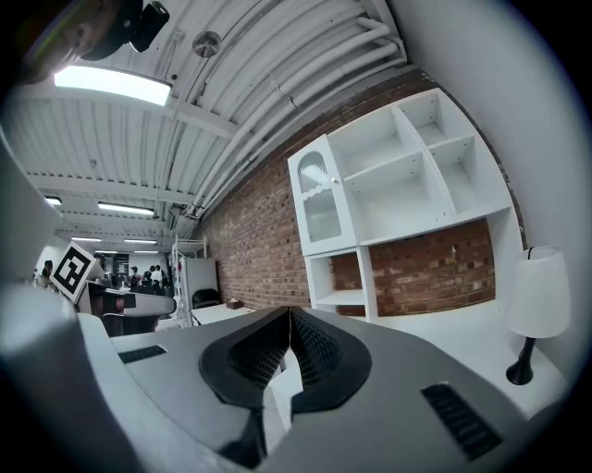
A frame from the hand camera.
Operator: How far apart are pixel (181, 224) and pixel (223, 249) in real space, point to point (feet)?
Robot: 7
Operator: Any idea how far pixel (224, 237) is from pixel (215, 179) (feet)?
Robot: 3
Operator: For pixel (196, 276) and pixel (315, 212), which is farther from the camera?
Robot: pixel (196, 276)
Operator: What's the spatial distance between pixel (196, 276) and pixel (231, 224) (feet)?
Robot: 3
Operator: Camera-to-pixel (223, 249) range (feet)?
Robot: 7
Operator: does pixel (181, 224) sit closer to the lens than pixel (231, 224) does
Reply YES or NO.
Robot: NO
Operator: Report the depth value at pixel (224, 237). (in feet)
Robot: 7
